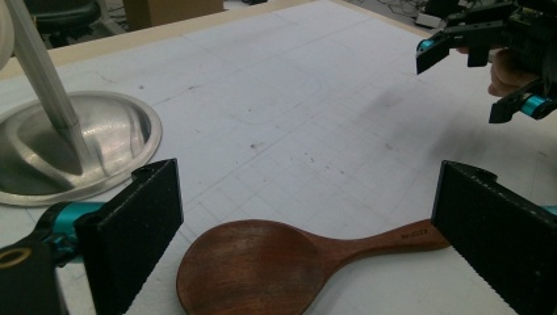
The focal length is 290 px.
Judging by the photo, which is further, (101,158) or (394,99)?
(394,99)

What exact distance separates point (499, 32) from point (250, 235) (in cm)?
28.7

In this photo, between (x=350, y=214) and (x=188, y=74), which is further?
(x=188, y=74)

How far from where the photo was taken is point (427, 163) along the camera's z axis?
29.8 cm

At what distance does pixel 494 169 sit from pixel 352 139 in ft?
0.517

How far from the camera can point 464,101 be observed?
40.6cm

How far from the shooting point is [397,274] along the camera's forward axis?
206mm

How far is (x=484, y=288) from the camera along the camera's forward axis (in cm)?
20.8

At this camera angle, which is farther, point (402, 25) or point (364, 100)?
point (402, 25)

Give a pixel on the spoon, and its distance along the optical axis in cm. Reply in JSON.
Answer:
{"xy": [254, 269], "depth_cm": 18.4}

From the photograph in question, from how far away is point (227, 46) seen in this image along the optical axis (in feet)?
1.394

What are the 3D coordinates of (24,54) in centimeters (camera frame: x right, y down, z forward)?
(-17.3, -7.0, 19.3)

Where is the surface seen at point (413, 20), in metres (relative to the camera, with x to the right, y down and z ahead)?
(1.303, -1.329, 2.746)

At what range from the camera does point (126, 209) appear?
2.60 inches

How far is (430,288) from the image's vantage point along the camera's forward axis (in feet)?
0.662

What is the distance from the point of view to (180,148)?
264 millimetres

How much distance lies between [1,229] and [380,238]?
26.1 cm

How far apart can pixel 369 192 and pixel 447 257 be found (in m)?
0.077
